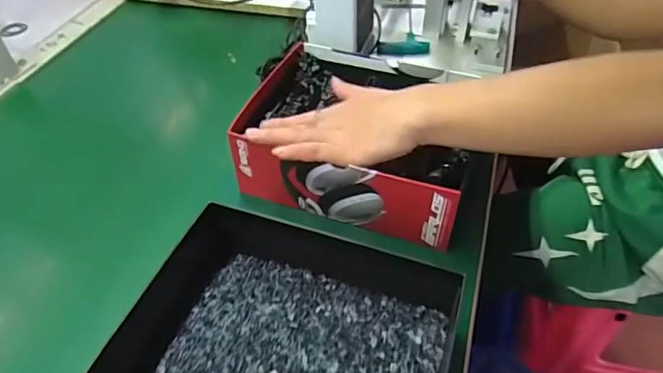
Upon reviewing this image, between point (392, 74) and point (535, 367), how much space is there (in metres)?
0.763

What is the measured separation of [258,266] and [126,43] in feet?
1.940

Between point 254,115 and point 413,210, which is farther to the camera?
point 254,115

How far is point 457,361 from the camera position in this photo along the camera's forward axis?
427 mm

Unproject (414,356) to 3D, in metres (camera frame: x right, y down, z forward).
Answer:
(0.067, 0.136, 0.396)

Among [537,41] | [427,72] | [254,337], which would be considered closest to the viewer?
[254,337]

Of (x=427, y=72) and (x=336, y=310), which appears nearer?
(x=336, y=310)

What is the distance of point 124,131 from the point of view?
2.642 feet

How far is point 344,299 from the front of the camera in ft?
1.420

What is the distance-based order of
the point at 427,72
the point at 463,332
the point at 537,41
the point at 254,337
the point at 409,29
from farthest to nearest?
the point at 537,41 > the point at 409,29 > the point at 427,72 > the point at 463,332 > the point at 254,337

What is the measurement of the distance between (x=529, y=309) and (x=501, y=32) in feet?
2.136

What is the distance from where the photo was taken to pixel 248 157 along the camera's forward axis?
523 millimetres

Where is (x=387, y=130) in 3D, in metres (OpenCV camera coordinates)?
(0.051, -0.051, 0.457)

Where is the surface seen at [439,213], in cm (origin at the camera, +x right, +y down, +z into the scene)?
(10.2, 2.6, 47.0)

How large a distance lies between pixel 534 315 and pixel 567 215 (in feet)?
1.444

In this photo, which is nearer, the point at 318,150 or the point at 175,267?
the point at 175,267

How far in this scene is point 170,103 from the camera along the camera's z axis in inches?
33.51

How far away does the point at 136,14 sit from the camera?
35.62 inches

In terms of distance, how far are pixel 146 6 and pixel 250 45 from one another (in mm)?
210

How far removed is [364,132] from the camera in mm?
466

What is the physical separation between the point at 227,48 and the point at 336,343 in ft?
2.146

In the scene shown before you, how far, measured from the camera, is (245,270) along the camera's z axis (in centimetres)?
46.1

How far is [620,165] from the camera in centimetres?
75.8
